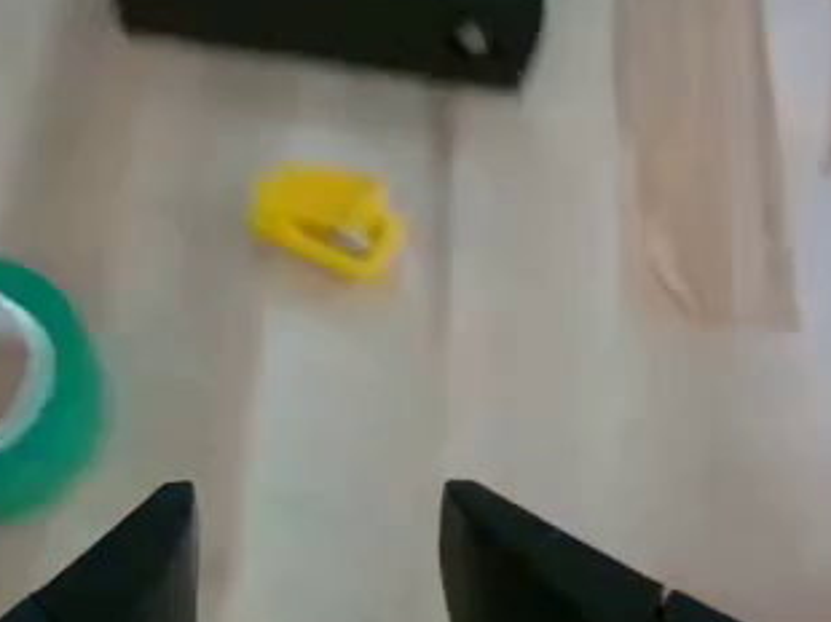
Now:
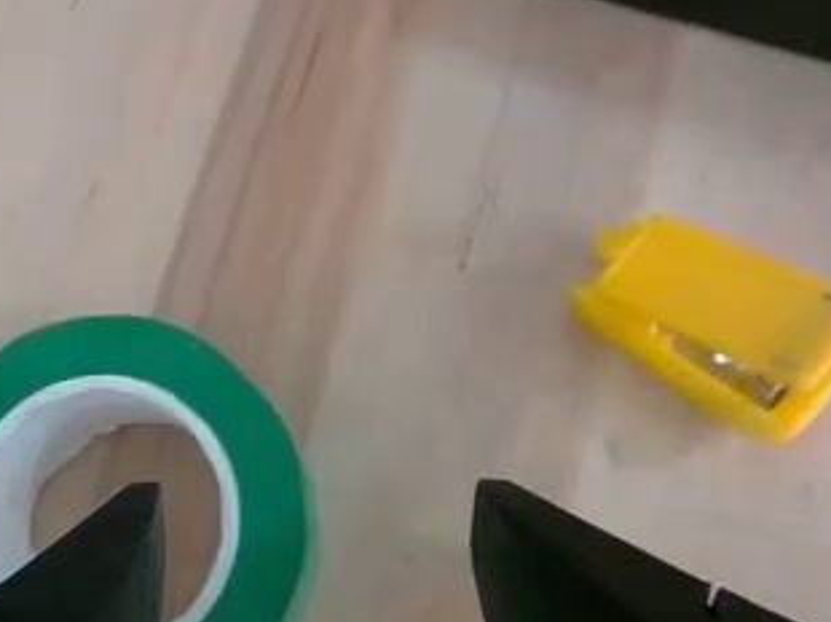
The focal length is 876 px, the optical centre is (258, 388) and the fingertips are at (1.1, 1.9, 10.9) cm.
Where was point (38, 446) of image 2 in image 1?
out of view
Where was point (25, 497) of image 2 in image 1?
out of view
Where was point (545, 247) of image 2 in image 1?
[230, 195]
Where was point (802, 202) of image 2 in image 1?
[377, 152]
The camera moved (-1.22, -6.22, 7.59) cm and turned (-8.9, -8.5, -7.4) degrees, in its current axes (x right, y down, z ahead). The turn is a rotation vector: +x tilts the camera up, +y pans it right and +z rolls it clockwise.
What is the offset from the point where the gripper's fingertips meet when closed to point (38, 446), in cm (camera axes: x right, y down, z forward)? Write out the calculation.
In image 1: out of view, so can't triangulate
Depth ≈ 14.0 cm
Right of the camera = (x − centre x) × depth / focal length = (38 − 258) × 14.0 / 876 = -3.5 cm
Down from the camera = (y − centre y) × depth / focal length = (446 − 388) × 14.0 / 876 = 0.9 cm
From the fingertips = (right, down, depth) − fingertips = (-3.5, 0.9, 14.0) − (1.1, 1.9, 10.9) = (-4.6, -1.0, 3.1) cm
Between the fingers? no
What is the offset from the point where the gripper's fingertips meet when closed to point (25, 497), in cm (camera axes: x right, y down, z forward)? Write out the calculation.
In image 1: out of view, so can't triangulate
Depth ≈ 14.5 cm
Right of the camera = (x − centre x) × depth / focal length = (25 − 258) × 14.5 / 876 = -3.9 cm
Down from the camera = (y − centre y) × depth / focal length = (497 − 388) × 14.5 / 876 = 1.8 cm
From the fingertips = (right, down, depth) − fingertips = (-3.9, 1.8, 14.5) − (1.1, 1.9, 10.9) = (-5.0, -0.1, 3.6) cm
Between the fingers? no
